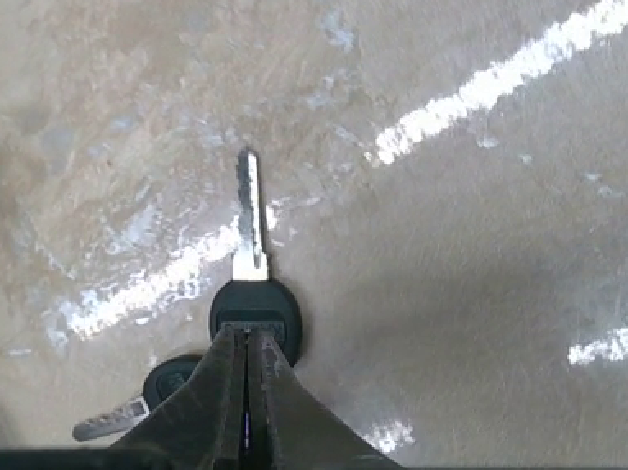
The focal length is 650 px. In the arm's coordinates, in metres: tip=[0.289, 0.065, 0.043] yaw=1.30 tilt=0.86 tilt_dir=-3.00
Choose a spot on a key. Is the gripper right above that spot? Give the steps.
Key: pixel (253, 298)
Going straight down, the gripper lands at: (297, 321)
Error right in the image ≈ -0.011 m
Error up in the image ≈ 0.006 m
Image right, in the arm's axes = (cos(yaw), sin(yaw)) = (cos(1.30), sin(1.30)) = (0.267, 0.964)
Image up, in the arm's axes = (-sin(yaw), cos(yaw)) = (-0.964, 0.267)
Move = error right * image right + error up * image up = -0.011 * (0.267, 0.964) + 0.006 * (-0.964, 0.267) = (-0.009, -0.009) m
Goal = tip + move = (0.289, 0.065) + (-0.009, -0.009) = (0.280, 0.056) m
Distance to move = sqrt((-0.009)^2 + (-0.009)^2) = 0.013 m
Lined up (within 0.02 m)? 0.013 < 0.02, so yes
